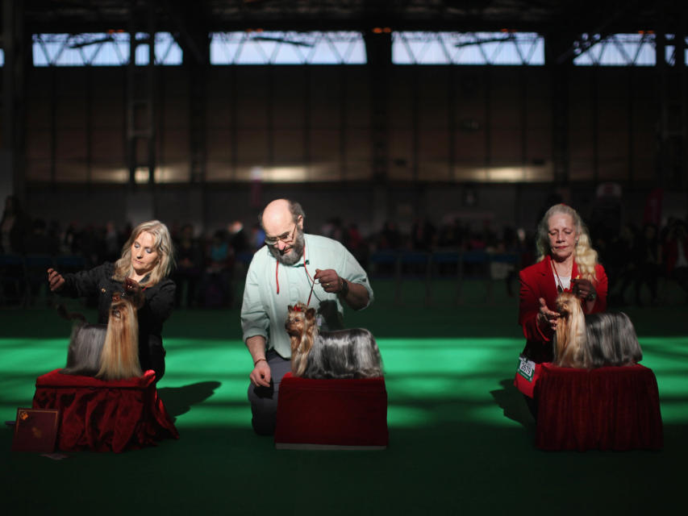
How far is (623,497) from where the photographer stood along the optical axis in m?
2.75

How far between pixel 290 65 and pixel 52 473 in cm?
2231

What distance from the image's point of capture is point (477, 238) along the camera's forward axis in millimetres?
20618

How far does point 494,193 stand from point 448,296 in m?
11.8

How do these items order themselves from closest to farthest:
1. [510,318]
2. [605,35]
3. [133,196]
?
[510,318] < [133,196] < [605,35]

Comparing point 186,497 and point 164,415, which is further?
point 164,415

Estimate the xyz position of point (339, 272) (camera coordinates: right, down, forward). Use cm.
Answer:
(-3, 8, 350)

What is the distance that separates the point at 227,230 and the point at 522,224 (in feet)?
36.9

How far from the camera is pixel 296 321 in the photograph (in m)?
3.02

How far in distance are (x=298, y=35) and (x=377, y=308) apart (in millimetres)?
16411

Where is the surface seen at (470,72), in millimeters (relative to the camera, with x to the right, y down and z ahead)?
(4862, -7144, 23608)

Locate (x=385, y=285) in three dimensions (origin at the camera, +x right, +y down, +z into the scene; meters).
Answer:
(1.10, 0.73, 16.08)

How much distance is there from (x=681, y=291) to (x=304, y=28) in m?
16.3

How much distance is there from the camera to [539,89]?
2363cm

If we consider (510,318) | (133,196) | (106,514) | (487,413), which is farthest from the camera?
(133,196)

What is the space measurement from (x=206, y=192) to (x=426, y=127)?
878 centimetres

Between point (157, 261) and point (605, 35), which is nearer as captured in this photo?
point (157, 261)

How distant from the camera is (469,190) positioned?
23309 millimetres

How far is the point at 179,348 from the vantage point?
652 centimetres

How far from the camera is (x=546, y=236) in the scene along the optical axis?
348cm

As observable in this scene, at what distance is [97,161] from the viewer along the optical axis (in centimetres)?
2354

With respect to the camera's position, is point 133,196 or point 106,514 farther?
point 133,196

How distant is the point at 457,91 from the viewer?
2363 centimetres
